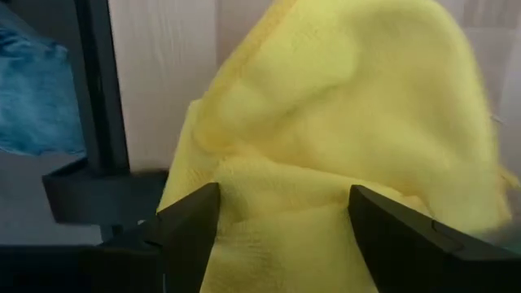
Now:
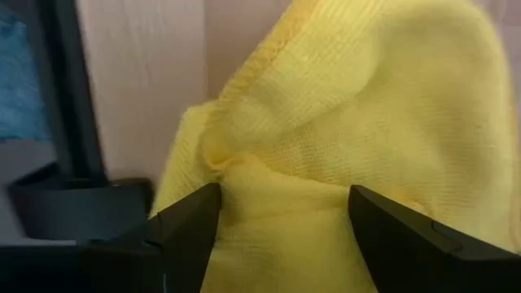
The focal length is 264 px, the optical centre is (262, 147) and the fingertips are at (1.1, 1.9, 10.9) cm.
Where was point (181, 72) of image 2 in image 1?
[196, 74]
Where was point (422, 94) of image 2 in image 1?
[403, 85]
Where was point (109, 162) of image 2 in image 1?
[131, 156]
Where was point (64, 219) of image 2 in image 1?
[91, 207]
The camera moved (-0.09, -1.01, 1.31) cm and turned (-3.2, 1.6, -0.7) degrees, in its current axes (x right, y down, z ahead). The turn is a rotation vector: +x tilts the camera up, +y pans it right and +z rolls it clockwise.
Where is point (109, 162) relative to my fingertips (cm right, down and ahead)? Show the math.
Match in image 1: (131, 156)
Lens distortion: small
With the camera's turn undone = (131, 156) rotated by (3.2, -1.6, 0.7) degrees = (122, 140)
Disparity in y = 140 - 162 = -22 px
Pixels from centre = 140 - 147 = -7 px
Depth = (focal length × move down - pixels from centre × move ahead) / disparity = (264 × (-1.01) - (-7) × 1.31) / (-22) = (-266.64 - (-9.17)) / (-22) = -257.47 / (-22) = 11.7 cm
Right of the camera = (x - centre x) × depth / focal length = (109 - 262) × 11.7 / 264 = -6.8 cm
Down from the camera = (y - centre y) × depth / focal length = (162 - 147) × 11.7 / 264 = 0.7 cm
Offset = (right, down, depth) - fingertips = (-6.8, 0.7, 11.7) - (1.1, 1.9, 10.9) = (-7.9, -1.2, 0.8) cm
Between the fingers? no
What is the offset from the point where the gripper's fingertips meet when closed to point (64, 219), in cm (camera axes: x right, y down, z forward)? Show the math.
Match in image 1: (91, 207)
Lens distortion: small
With the camera's turn undone = (91, 207) rotated by (3.2, -1.6, 0.7) degrees = (82, 190)
Disparity in y = 190 - 219 = -29 px
Pixels from centre = 190 - 147 = 43 px
Depth = (focal length × move down - pixels from centre × move ahead) / disparity = (264 × (-1.01) - 43 × 1.31) / (-29) = (-266.64 - 56.33) / (-29) = -322.97 / (-29) = 11.1 cm
Right of the camera = (x - centre x) × depth / focal length = (64 - 262) × 11.1 / 264 = -8.3 cm
Down from the camera = (y - centre y) × depth / focal length = (219 - 147) × 11.1 / 264 = 3.0 cm
Offset = (right, down, depth) - fingertips = (-8.3, 3.0, 11.1) - (1.1, 1.9, 10.9) = (-9.4, 1.1, 0.2) cm
Between the fingers? no
